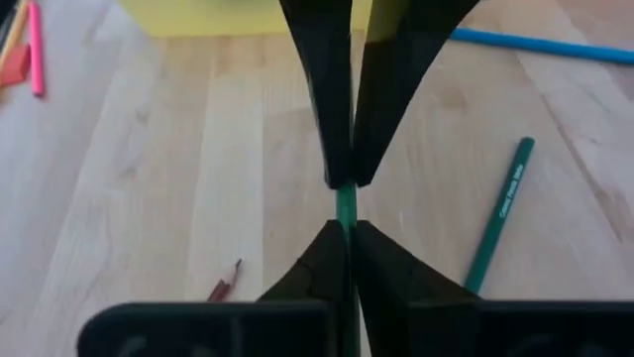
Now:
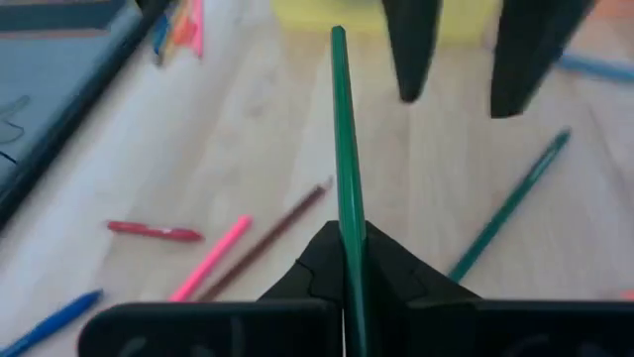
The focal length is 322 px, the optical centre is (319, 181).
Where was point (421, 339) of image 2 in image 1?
on the gripper
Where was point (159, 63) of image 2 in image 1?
out of view
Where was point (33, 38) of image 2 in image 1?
out of view
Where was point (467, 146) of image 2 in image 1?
[412, 176]
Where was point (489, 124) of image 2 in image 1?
[435, 139]
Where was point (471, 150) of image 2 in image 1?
[418, 181]
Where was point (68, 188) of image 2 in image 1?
out of view
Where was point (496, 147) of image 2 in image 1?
[449, 171]
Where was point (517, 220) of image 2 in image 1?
[495, 278]
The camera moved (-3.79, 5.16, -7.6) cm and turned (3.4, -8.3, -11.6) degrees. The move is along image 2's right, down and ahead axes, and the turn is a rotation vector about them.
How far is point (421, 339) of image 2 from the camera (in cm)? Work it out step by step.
Same point in image 1: it moves with the camera, so can't triangulate
Depth by eye ≈ 5.2 cm
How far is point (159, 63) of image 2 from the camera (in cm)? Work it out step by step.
Same point in image 1: out of view, so can't triangulate
Depth by eye ≈ 40.1 cm
